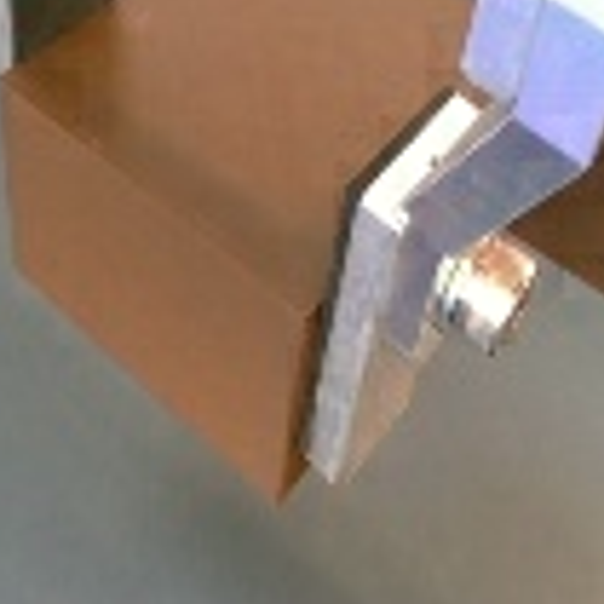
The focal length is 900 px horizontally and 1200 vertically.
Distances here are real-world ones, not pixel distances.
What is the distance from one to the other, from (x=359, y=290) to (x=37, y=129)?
6.4 cm

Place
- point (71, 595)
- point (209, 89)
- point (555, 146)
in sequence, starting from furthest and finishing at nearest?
point (71, 595) > point (209, 89) > point (555, 146)

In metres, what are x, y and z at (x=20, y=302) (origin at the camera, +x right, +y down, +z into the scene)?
(-0.096, -0.001, 0.299)

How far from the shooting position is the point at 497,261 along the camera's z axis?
0.405 ft

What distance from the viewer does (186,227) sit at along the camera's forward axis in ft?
0.452

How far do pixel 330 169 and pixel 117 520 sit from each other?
0.458ft

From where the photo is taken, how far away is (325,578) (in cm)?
25.4

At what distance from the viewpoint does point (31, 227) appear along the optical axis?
163mm

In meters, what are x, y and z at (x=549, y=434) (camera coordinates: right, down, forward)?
(0.071, 0.030, 0.278)

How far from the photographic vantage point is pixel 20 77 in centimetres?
15.5

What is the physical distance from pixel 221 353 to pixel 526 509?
5.91 inches

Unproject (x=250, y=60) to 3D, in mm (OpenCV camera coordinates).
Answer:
(-10, -32, 167)

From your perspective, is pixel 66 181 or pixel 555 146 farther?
pixel 66 181

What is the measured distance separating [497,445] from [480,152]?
173 mm

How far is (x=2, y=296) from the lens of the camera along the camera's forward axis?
30.0 cm

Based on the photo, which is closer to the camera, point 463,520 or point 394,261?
point 394,261

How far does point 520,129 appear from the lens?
110 millimetres

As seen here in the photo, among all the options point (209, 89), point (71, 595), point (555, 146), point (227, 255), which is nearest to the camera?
point (555, 146)

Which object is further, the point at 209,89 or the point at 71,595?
the point at 71,595

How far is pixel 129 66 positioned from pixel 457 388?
15.5 centimetres

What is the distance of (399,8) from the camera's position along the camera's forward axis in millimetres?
183

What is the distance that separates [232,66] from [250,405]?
5.0cm

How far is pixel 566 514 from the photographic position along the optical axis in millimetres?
266
